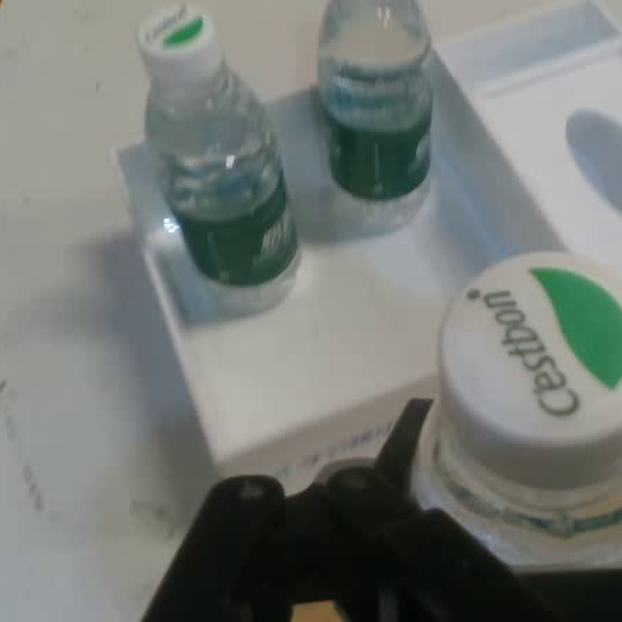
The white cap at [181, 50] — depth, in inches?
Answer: 13.5
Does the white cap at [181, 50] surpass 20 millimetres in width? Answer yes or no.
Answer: yes
